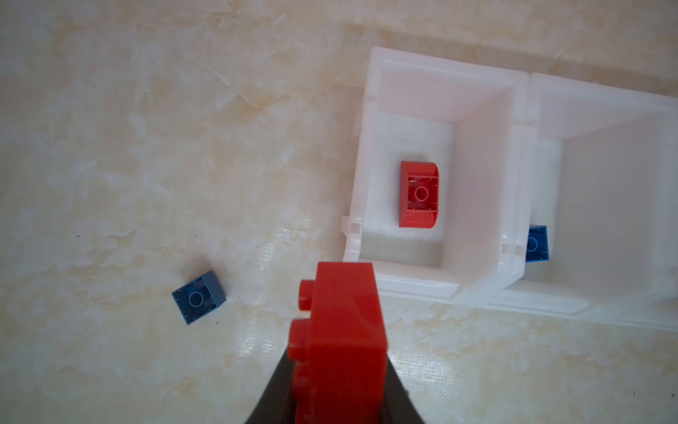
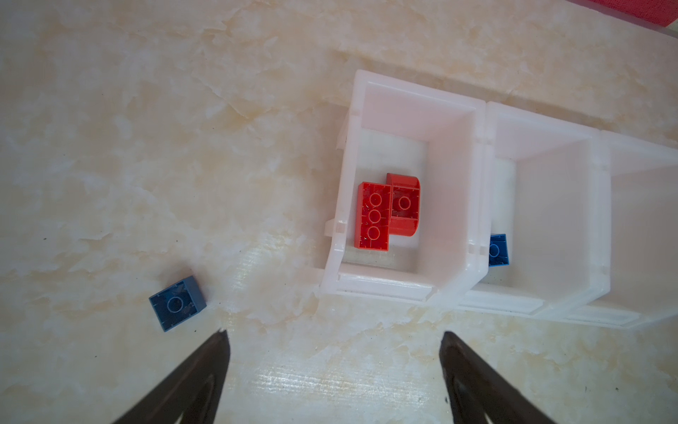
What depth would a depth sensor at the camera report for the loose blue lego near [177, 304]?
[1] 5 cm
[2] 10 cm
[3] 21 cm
[3] 21 cm
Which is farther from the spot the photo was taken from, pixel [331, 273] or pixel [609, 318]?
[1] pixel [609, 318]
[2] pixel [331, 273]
[1] pixel [609, 318]
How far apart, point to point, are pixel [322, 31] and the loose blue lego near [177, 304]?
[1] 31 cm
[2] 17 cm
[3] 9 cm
[1] 31 cm
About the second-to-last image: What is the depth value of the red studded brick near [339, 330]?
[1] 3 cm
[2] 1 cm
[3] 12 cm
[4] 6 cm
[4] 6 cm
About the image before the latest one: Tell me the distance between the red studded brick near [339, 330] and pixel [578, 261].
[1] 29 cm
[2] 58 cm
[1] 29 cm
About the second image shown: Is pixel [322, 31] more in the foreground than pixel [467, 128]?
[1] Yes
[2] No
[2] No
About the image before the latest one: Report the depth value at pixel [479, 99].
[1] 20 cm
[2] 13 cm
[1] 20 cm
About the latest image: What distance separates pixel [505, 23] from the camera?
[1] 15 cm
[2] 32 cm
[2] 32 cm
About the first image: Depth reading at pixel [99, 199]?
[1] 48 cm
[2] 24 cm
[2] 24 cm
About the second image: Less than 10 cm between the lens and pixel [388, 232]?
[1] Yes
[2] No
[2] No
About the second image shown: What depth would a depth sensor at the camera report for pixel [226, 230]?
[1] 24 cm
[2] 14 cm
[1] 24 cm
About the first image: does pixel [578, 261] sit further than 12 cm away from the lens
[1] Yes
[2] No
[1] Yes
